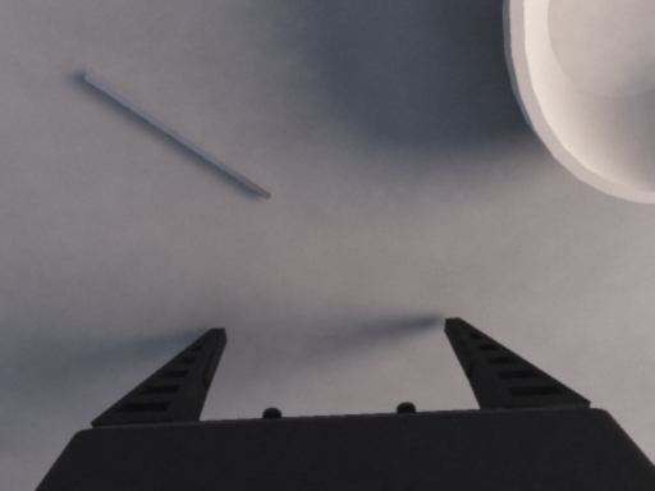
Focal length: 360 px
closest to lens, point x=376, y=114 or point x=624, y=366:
point x=376, y=114
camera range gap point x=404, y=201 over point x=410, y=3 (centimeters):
2.4
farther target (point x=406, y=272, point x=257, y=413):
point x=257, y=413
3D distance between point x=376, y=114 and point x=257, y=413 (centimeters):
13.9
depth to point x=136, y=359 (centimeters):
15.1
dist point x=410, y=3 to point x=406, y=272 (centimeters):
8.8
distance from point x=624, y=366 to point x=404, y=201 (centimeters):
13.3
